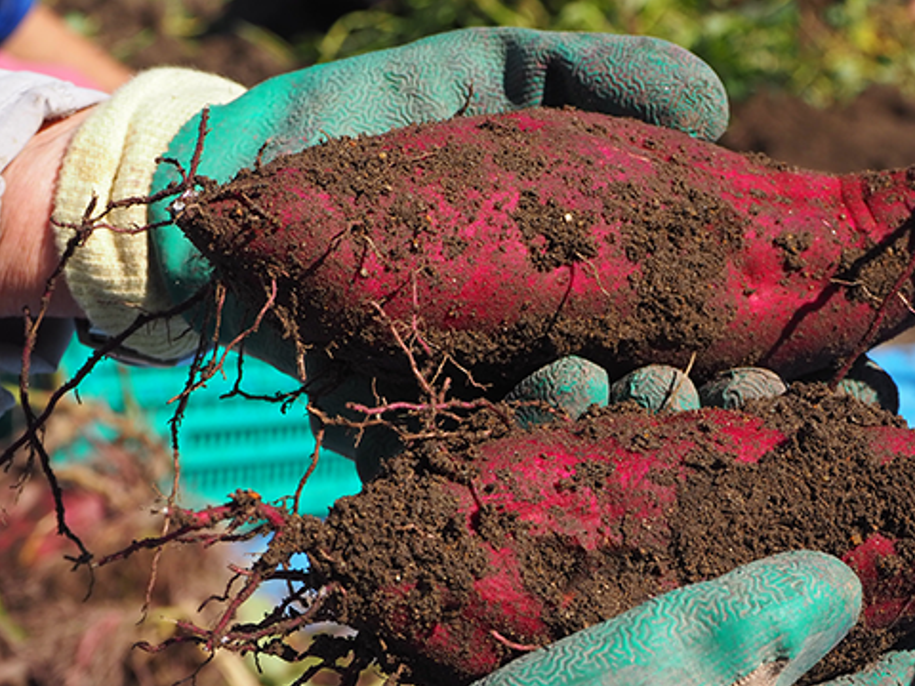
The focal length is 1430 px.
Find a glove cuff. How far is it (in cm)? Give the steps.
Location: (121, 178)
Opposite edges: (109, 334), (147, 71)
Size in the image = √((147 - 109)² + (334 - 71)²) = 266 px
True size ≈ 7.7 cm
Distance = focal length × true size / size in the image = 1430 × 7.7 / 266 = 41.4 cm
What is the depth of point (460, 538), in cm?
35.2
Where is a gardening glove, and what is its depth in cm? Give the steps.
Location: (307, 121)
Opposite edges: (56, 229), (696, 58)
Size in the image = √((696 - 56)² + (229 - 58)²) = 662 px
True size ≈ 19.8 cm
Distance = focal length × true size / size in the image = 1430 × 19.8 / 662 = 42.8 cm
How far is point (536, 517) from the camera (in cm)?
35.8
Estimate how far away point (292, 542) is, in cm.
34.5
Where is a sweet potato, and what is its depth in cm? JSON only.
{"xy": [603, 246], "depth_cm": 38.7}
